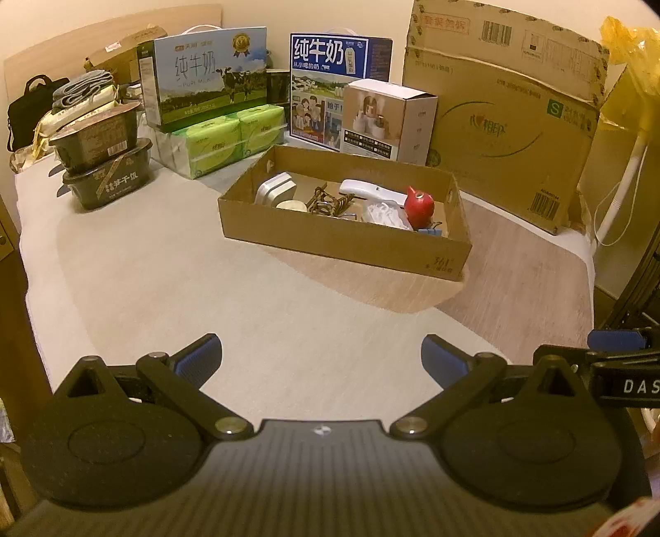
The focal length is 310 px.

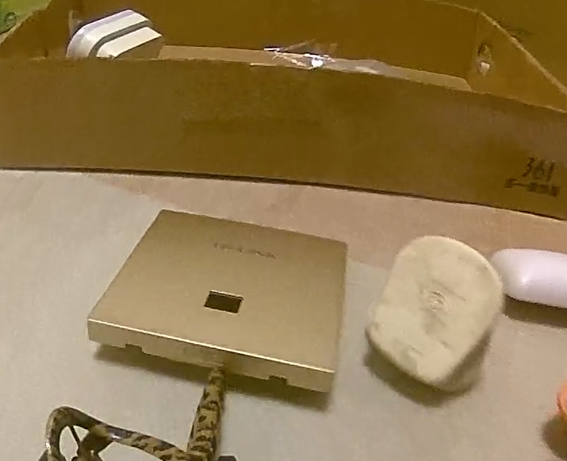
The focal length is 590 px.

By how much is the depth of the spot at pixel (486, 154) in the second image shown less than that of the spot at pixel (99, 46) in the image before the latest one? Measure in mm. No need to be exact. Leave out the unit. 594
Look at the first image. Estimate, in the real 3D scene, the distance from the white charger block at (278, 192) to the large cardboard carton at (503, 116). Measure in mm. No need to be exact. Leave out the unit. 423
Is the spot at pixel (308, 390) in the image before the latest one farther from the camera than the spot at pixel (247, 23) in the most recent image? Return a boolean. False
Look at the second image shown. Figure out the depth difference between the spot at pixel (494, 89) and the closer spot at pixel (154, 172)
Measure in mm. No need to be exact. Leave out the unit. 126
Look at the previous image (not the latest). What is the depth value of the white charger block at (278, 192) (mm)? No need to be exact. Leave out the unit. 425
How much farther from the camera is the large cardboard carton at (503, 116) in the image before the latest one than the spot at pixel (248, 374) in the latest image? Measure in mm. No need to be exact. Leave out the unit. 249
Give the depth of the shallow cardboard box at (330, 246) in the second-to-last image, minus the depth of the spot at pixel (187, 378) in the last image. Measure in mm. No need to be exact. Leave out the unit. 192
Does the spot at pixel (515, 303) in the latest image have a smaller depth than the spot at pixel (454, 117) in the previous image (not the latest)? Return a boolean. True
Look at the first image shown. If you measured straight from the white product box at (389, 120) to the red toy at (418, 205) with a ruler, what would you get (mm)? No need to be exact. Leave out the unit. 168
